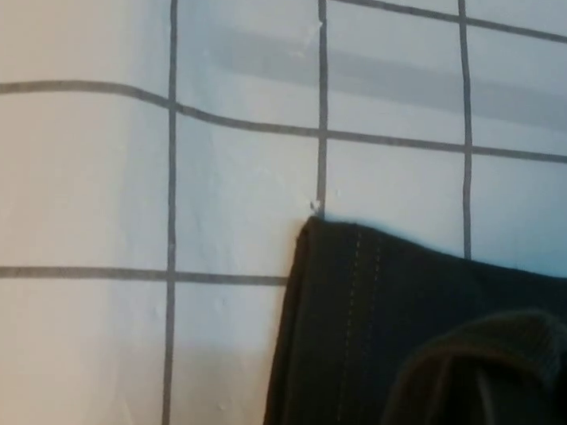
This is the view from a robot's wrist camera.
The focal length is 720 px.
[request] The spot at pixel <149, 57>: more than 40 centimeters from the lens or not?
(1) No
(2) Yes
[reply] 1
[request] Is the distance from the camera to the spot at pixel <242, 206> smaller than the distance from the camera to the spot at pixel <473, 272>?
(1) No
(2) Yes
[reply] 2
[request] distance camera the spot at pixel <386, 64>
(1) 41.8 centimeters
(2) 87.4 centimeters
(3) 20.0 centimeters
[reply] 3
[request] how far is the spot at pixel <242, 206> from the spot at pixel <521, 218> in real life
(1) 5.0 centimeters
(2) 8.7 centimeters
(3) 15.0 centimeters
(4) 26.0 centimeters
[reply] 2
